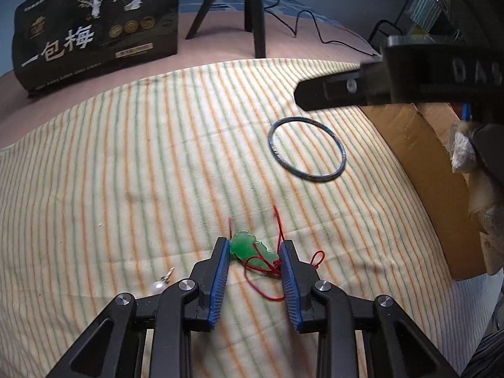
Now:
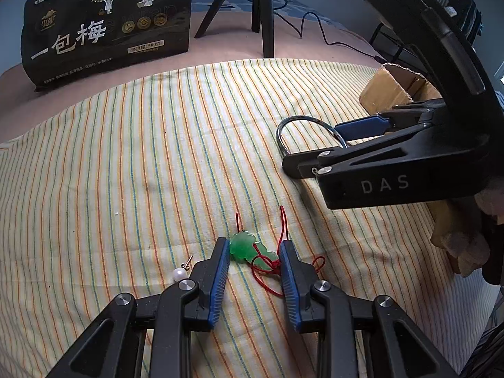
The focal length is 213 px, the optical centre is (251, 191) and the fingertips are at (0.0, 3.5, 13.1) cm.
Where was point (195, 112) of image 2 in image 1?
[180, 118]
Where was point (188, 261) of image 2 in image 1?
[168, 274]
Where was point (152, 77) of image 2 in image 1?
[138, 83]
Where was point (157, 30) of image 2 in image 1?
[144, 33]
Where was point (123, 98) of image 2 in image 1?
[109, 105]
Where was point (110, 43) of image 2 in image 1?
[98, 48]
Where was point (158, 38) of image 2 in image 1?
[146, 41]
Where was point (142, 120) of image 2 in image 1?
[126, 128]
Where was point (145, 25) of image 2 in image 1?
[133, 29]
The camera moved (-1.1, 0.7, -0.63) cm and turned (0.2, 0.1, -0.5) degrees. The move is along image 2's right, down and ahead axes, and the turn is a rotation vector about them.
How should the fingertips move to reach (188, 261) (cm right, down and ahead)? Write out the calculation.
In image 1: (168, 274)
Lens distortion: too large to triangulate
Depth by eye ~ 11.2 cm
Right of the camera ~ -3.6 cm
Down from the camera ~ 4.0 cm
From the fingertips = (right, down, depth) - fingertips = (-3.6, 4.0, 11.2) - (0.0, 3.5, 13.1) = (-3.6, 0.5, -1.9) cm
If I closed now, would that point be between the fingertips? maybe
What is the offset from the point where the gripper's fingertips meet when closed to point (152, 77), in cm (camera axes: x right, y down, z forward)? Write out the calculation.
In image 1: (138, 83)
Lens distortion: too large to triangulate
Depth by eye ~ 17.9 cm
Right of the camera ~ -10.3 cm
Down from the camera ~ -11.7 cm
From the fingertips = (right, down, depth) - fingertips = (-10.3, -11.7, 17.9) - (0.0, 3.5, 13.1) = (-10.3, -15.2, 4.8) cm
If I closed now, would that point be between the fingertips? no
